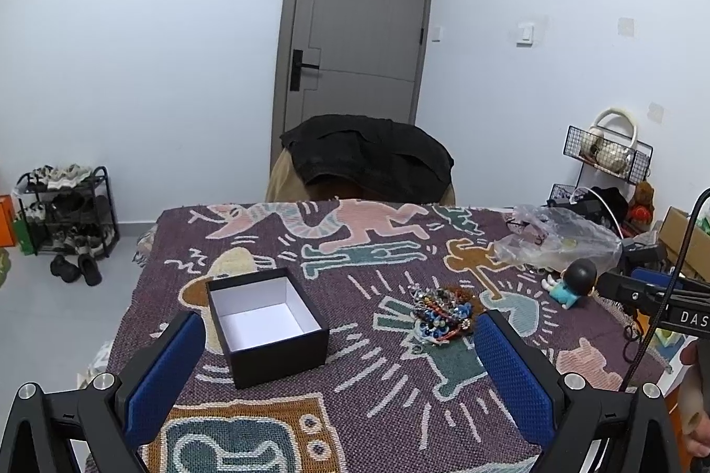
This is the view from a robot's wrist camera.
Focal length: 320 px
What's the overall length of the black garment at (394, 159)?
It measures roughly 48.9cm.

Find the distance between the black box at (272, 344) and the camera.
27.8cm.

